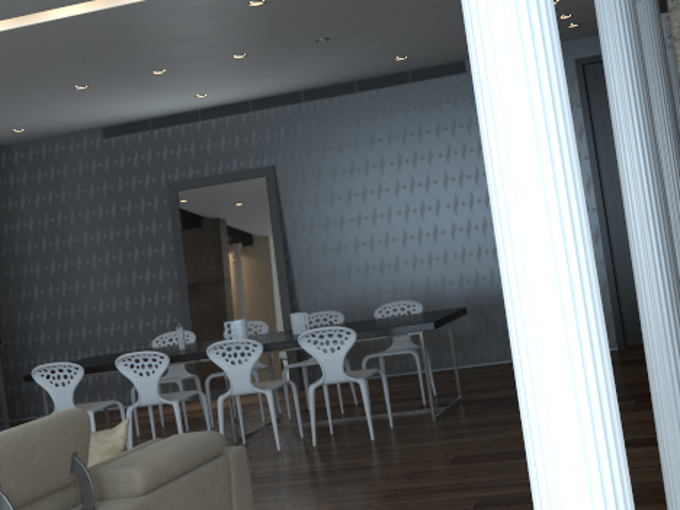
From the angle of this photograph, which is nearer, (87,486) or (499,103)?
(499,103)

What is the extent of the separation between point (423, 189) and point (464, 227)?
1.82 ft

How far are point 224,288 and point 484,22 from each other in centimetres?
1118

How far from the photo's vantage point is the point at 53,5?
743 cm

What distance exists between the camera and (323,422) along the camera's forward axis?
33.7 feet

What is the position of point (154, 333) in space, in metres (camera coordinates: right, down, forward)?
(-1.96, 0.83, 13.71)

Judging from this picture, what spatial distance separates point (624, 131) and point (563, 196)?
9.69 feet

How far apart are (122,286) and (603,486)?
11879 millimetres

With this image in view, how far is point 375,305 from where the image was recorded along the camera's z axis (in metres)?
13.0

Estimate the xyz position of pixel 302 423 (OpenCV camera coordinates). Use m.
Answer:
(-0.29, 1.34, 10.31)

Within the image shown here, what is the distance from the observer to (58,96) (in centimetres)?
1106

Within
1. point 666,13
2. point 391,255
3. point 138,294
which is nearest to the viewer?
point 666,13

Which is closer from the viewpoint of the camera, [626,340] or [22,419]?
[626,340]

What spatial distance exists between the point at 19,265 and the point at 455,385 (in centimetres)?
539

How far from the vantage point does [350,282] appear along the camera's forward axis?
13.1 metres

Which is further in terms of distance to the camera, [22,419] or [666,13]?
[22,419]

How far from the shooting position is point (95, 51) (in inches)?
360

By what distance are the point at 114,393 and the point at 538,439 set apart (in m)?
12.0

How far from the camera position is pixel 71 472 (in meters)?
4.61

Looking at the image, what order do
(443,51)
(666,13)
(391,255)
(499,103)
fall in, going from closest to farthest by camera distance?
(499,103), (666,13), (443,51), (391,255)

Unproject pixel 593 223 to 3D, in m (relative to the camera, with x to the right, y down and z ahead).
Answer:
(2.43, -0.31, 12.31)

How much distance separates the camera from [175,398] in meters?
9.60

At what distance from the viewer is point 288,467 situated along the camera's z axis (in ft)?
27.7
